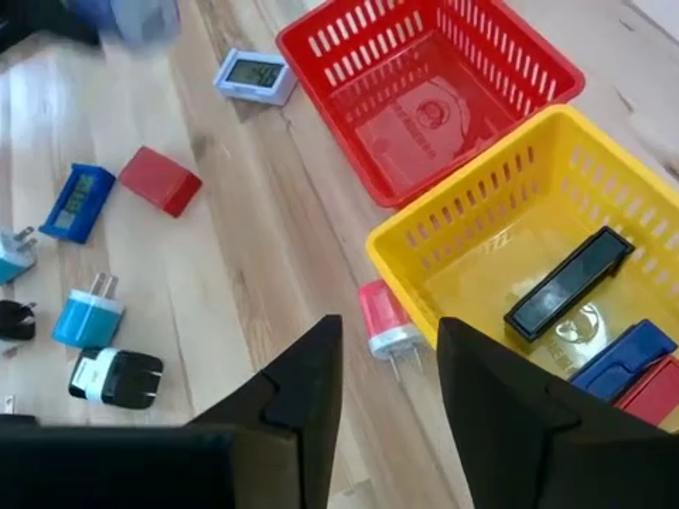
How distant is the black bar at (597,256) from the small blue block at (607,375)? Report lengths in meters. I'd say 0.053 m.
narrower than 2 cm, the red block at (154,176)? no
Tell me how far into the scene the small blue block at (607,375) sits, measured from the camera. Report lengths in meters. Around 0.183 m.
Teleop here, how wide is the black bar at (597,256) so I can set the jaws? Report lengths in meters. Close to 0.016 m.
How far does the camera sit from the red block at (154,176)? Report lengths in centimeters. Looks like 33.9 cm.
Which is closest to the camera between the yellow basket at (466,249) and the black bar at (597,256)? Should be the black bar.
